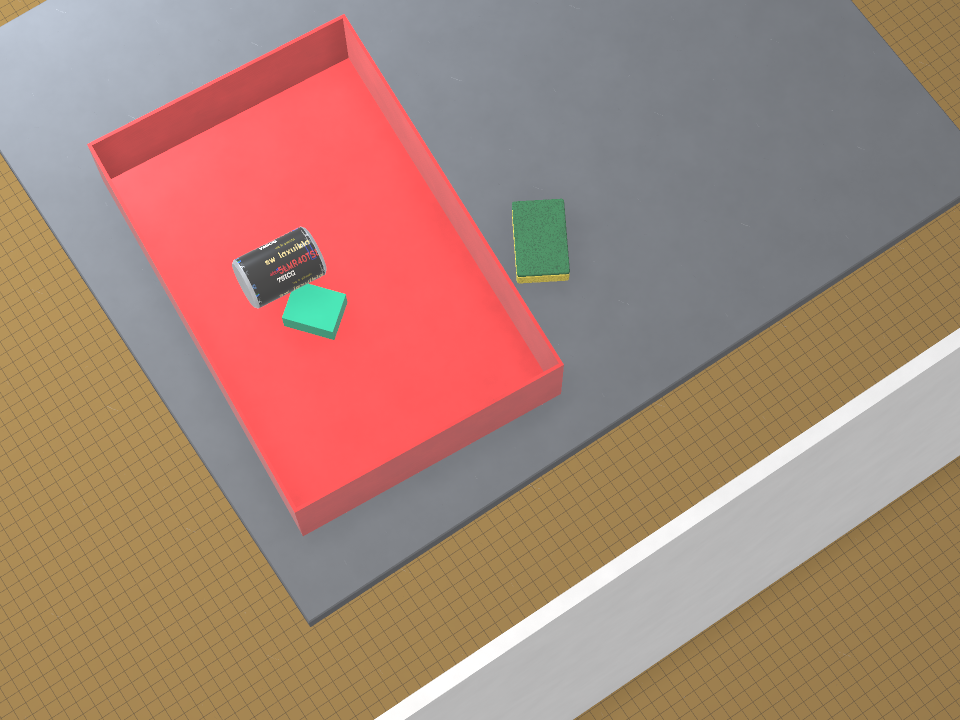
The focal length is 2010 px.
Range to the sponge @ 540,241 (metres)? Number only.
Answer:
2.79
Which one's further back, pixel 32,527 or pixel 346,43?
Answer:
pixel 32,527
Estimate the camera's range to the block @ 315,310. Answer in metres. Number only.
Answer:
2.75
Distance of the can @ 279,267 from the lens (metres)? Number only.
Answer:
2.70
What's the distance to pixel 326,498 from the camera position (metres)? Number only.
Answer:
2.59
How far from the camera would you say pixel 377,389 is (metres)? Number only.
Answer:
2.74
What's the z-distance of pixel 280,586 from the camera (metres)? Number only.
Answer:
3.39
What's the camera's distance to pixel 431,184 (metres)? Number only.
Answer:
2.82
